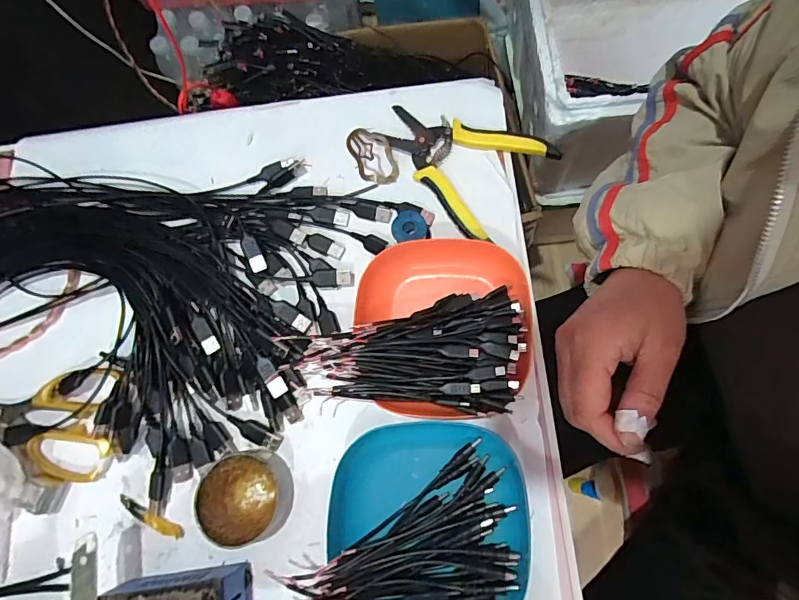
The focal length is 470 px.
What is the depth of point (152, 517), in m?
0.374
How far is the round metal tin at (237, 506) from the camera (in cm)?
36.4
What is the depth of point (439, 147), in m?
0.427
